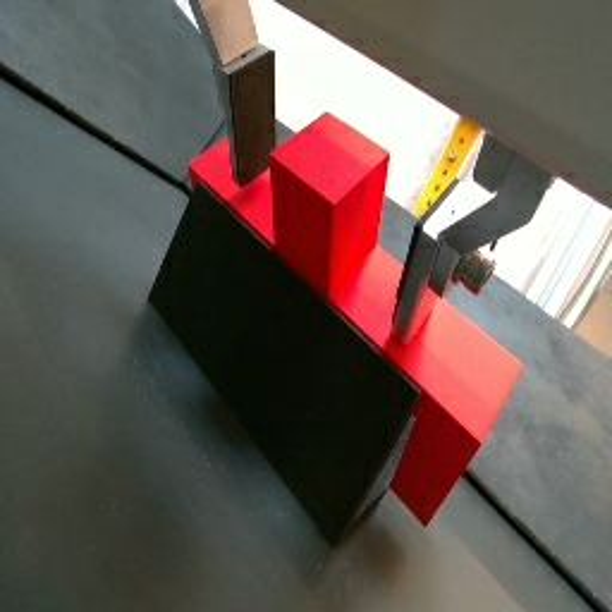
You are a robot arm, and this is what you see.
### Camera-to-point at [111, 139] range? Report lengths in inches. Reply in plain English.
The scene depth at the point at [111, 139] is 16.1 inches.

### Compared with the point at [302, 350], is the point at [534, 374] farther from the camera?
Yes.

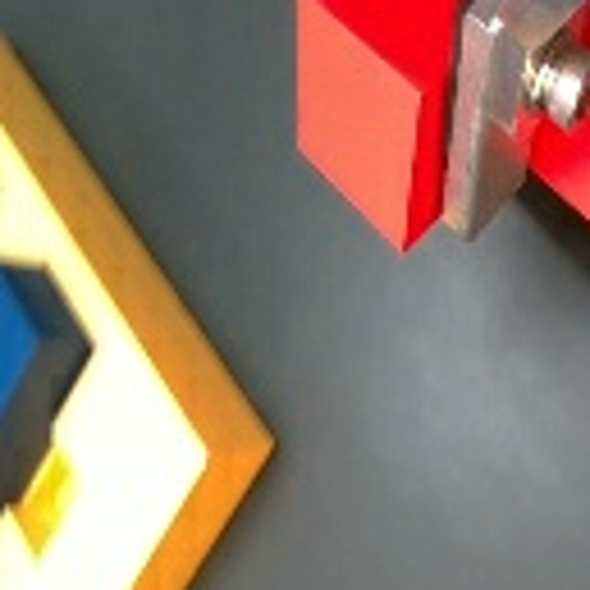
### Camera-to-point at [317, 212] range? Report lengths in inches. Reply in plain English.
The scene depth at the point at [317, 212] is 12.2 inches.

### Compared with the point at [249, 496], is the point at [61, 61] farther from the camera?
Yes.

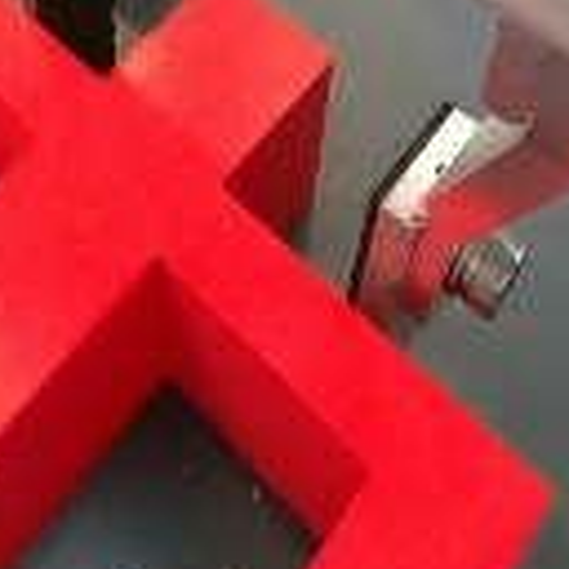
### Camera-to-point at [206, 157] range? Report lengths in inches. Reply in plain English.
The scene depth at the point at [206, 157] is 4.9 inches.

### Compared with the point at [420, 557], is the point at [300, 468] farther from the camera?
Yes.

